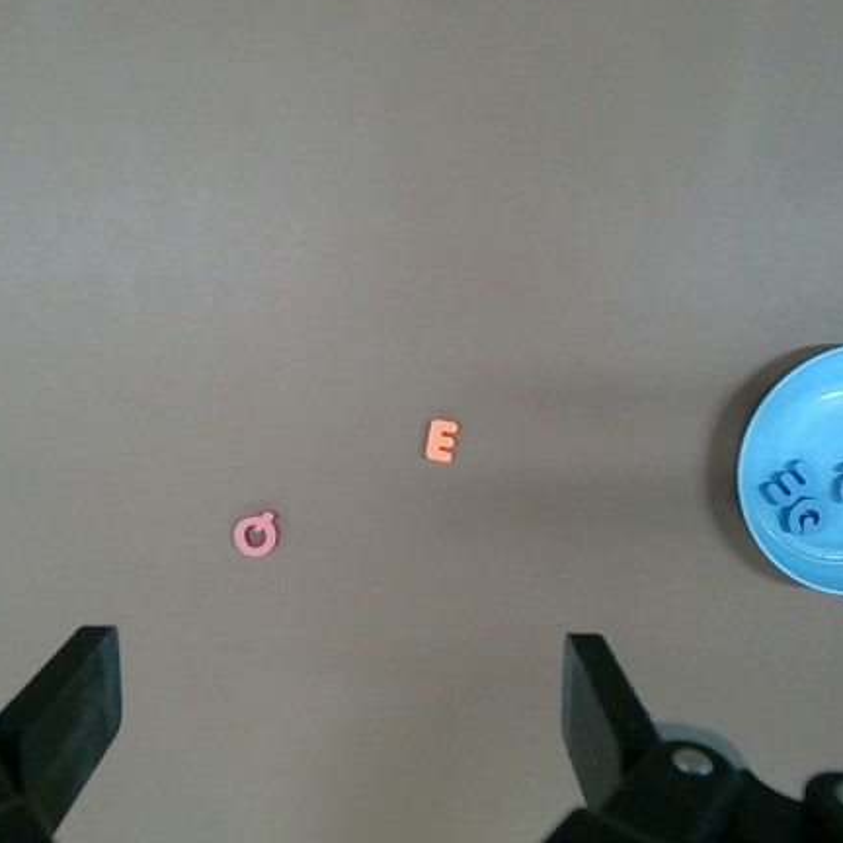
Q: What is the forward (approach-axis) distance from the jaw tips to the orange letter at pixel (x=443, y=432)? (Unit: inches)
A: 16.6 inches.
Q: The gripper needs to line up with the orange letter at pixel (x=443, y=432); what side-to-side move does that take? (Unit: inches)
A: Right: 2.0 inches.
